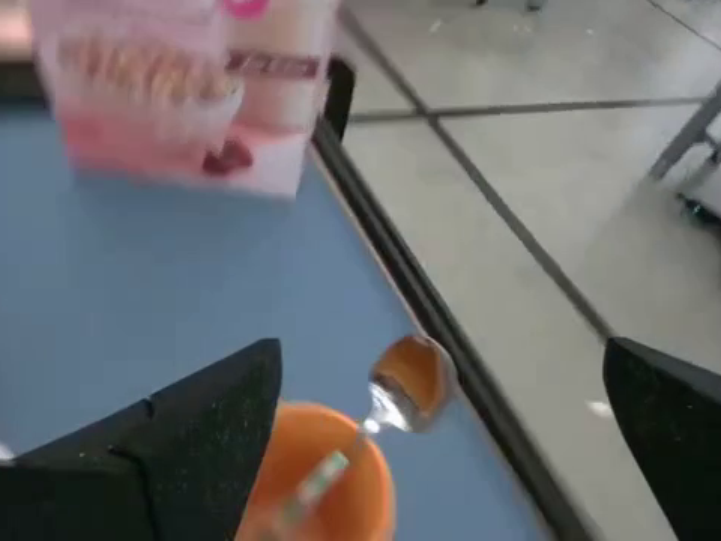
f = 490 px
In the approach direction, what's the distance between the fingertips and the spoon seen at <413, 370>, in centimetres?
Roughly 8.2 cm.
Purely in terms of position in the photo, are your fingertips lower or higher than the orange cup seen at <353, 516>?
Higher.
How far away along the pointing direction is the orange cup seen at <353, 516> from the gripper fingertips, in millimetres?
Roughly 68 mm.
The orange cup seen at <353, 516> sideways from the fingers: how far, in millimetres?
Left 29 mm.
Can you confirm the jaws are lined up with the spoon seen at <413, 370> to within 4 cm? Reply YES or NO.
NO.
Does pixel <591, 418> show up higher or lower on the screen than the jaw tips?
Lower.
